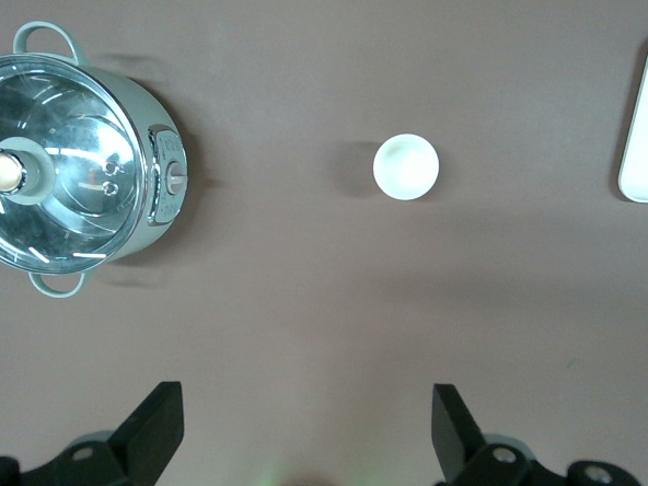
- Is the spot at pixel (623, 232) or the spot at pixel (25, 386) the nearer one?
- the spot at pixel (623, 232)
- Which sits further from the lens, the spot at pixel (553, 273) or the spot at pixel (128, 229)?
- the spot at pixel (553, 273)
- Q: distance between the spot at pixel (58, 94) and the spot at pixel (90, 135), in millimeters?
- about 57 mm
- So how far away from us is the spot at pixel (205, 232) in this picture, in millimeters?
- about 619 mm
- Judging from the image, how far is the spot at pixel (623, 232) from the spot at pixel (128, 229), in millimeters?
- about 650 mm
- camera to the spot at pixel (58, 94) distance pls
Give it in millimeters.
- about 516 mm
